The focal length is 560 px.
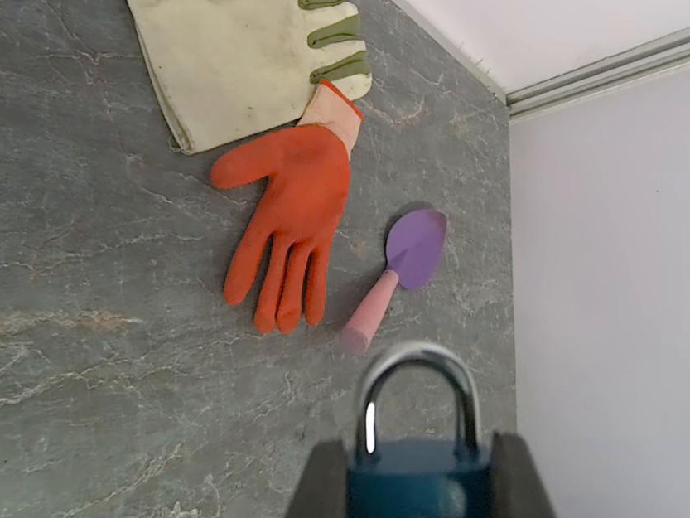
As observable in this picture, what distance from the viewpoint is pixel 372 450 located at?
99mm

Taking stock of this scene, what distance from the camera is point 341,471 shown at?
9.4 centimetres

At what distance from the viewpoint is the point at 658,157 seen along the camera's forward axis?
0.697 meters

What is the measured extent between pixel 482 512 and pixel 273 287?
1.230 ft

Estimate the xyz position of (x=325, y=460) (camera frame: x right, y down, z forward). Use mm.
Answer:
(-2, 29, 97)

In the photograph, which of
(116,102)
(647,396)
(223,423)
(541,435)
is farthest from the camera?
(541,435)

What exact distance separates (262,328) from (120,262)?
0.376ft

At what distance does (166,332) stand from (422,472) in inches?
13.67

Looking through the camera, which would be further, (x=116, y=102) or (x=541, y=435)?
(x=541, y=435)

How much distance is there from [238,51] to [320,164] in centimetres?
11.4

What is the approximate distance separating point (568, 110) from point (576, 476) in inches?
18.36

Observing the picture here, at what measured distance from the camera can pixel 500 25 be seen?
724mm

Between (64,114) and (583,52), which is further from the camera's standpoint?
(583,52)

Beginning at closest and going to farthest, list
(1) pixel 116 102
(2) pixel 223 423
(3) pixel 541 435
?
1. (1) pixel 116 102
2. (2) pixel 223 423
3. (3) pixel 541 435

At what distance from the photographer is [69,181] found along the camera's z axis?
37.1 cm

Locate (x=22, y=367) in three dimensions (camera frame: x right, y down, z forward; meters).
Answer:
(-0.177, 0.053, 0.349)

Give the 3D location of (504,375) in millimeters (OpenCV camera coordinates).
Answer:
(205, 132, 719)

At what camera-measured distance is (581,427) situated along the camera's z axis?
70.4 cm

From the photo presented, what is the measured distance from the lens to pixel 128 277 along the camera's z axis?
39.4 centimetres

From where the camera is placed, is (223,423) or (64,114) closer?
(64,114)

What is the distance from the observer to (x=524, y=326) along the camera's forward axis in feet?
2.541

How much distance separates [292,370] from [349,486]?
396mm

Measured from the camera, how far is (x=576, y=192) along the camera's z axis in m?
0.764
